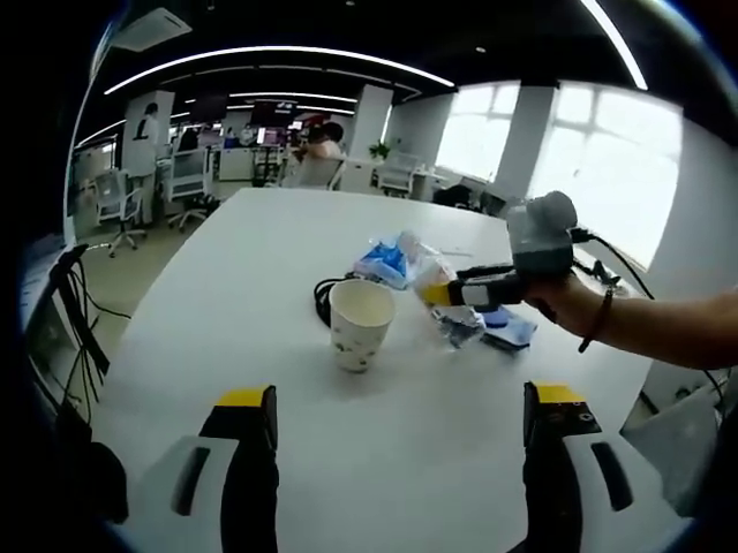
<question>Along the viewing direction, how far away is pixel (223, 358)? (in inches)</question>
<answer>8.5 in</answer>
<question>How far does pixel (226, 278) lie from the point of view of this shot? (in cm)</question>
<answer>33.6 cm</answer>
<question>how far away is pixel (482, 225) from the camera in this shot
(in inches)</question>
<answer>41.1 in</answer>
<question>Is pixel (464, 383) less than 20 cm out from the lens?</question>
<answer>No</answer>
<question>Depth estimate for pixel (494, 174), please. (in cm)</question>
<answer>308.6 cm</answer>
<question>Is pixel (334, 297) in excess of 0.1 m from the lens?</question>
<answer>Yes</answer>
